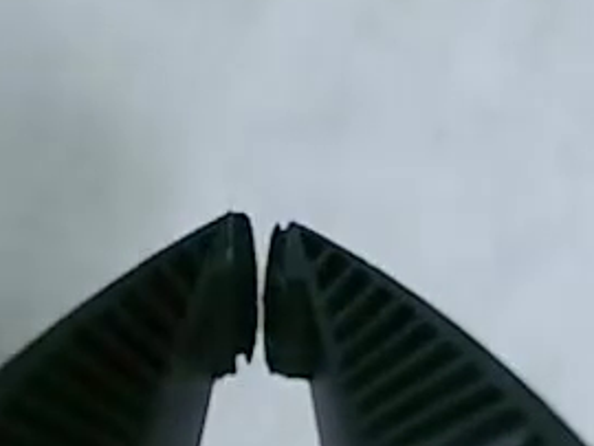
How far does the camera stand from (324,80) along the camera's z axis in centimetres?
19.4

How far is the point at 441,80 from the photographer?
0.659 feet

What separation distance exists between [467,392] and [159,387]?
0.032m

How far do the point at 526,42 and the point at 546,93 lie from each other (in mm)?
11

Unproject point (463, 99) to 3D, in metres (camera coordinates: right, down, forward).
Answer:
(0.034, -0.025, 0.202)

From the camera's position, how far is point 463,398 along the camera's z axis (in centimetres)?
10.4

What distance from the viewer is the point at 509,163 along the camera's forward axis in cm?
20.4

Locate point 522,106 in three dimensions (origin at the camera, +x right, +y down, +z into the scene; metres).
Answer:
(0.047, -0.024, 0.205)

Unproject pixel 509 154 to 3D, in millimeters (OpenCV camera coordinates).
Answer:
(44, -14, 204)

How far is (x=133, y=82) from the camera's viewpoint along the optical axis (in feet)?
0.604

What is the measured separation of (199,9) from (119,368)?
0.319ft

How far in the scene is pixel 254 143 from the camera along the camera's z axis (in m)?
0.189

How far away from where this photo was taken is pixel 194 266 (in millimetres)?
130

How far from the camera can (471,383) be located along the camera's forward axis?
4.17 inches

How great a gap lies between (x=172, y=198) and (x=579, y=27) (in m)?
0.095

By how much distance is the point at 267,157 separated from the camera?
0.190 meters

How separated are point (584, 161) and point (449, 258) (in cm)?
3.7

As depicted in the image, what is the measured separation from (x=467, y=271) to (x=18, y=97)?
3.64 inches
